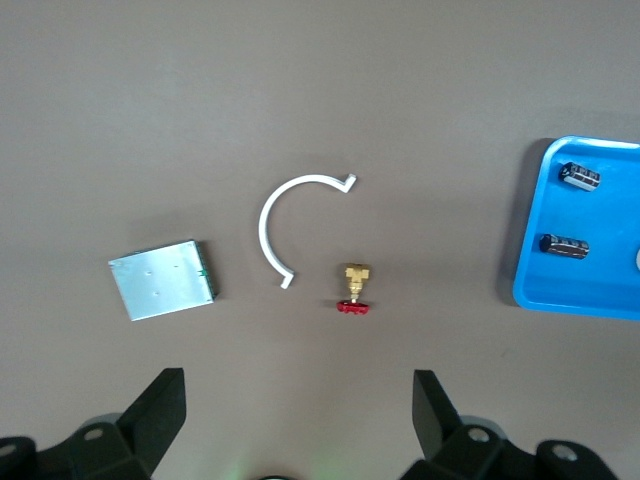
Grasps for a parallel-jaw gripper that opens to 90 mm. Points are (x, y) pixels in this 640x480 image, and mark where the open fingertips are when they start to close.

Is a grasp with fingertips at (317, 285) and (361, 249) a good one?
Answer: No

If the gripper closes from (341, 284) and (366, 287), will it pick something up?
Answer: Yes

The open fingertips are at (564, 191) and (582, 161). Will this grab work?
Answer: Yes

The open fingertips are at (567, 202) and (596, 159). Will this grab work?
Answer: Yes

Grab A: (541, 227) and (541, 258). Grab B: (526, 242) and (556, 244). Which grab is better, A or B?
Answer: A

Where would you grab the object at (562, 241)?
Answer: [[555, 259], [564, 230]]

